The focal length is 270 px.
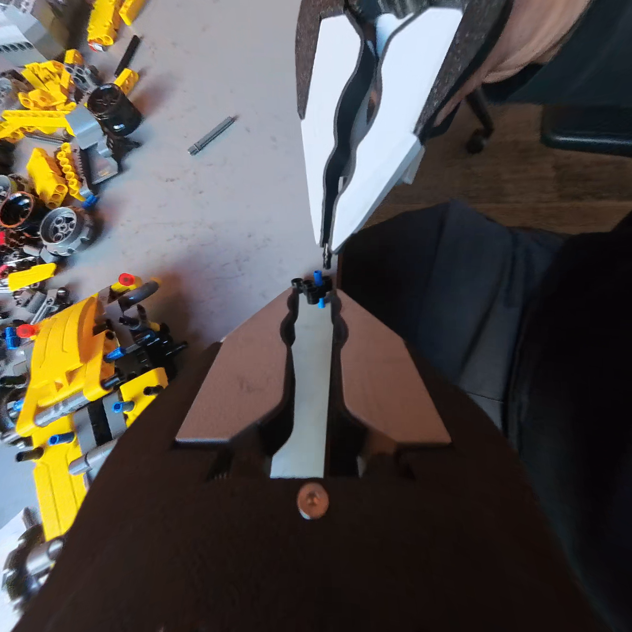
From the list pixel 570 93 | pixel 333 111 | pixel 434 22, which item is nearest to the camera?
pixel 434 22

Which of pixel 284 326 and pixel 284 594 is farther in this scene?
pixel 284 326

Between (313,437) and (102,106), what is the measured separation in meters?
0.297

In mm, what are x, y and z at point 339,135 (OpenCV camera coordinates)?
(12, -90, 132)

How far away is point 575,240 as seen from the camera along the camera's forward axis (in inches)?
9.89

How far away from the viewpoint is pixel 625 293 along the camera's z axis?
17.0 centimetres

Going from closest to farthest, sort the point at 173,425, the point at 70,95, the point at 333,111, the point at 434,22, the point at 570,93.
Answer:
1. the point at 173,425
2. the point at 434,22
3. the point at 333,111
4. the point at 570,93
5. the point at 70,95

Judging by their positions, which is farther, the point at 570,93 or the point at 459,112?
the point at 459,112

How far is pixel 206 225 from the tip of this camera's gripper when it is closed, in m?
0.104

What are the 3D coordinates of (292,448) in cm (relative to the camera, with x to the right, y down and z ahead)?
(-1.4, 7.6, 15.3)

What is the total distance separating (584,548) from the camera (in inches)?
5.76

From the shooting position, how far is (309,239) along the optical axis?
0.592ft

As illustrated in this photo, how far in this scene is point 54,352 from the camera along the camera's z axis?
5.17 inches

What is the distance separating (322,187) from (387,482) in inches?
5.22

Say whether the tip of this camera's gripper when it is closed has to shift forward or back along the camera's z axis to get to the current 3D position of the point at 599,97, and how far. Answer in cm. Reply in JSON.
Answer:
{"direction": "forward", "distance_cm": 3.3}

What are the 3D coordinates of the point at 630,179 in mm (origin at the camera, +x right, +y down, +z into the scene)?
(972, -421, 819)

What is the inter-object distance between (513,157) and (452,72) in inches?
42.49

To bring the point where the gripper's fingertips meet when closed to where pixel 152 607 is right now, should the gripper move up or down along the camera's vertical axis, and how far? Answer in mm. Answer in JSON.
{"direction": "down", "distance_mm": 57}

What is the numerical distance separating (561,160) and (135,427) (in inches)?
50.09

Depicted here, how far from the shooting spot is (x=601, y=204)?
81.5 cm

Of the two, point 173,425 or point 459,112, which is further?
point 459,112

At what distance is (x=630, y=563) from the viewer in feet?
0.418

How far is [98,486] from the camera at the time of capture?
0.056m

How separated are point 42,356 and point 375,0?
0.747 ft

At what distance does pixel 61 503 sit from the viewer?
126 mm

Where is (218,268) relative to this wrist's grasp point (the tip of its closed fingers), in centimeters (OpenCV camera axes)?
(-6.8, -1.8, 3.3)

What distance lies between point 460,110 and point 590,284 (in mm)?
1072
